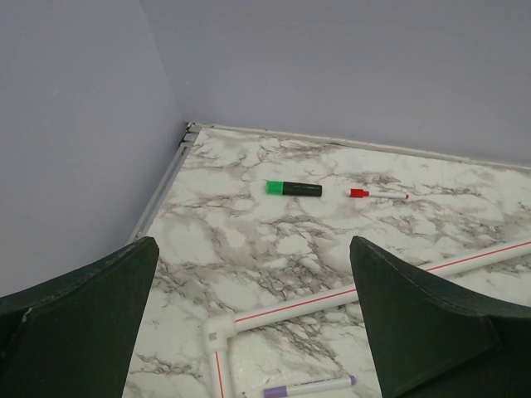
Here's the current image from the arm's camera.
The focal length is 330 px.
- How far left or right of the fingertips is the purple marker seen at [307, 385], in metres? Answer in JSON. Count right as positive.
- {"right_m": 0.059}
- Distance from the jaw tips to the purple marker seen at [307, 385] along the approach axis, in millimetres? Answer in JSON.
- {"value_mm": 8}
